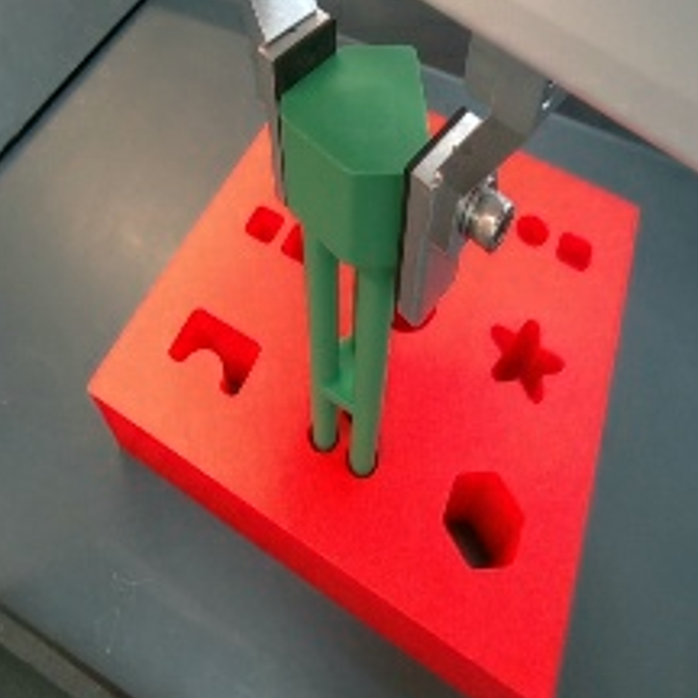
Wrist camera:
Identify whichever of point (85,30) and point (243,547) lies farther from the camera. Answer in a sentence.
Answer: The farther one is point (85,30).
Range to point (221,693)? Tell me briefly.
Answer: Depth: 23.4cm.
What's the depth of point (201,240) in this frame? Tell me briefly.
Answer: About 28.1cm.
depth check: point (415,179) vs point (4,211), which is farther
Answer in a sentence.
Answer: Point (4,211) is further.
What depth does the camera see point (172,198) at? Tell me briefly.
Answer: Approximately 36.0cm.
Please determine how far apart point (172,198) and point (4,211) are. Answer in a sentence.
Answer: That's roughly 11.8cm.
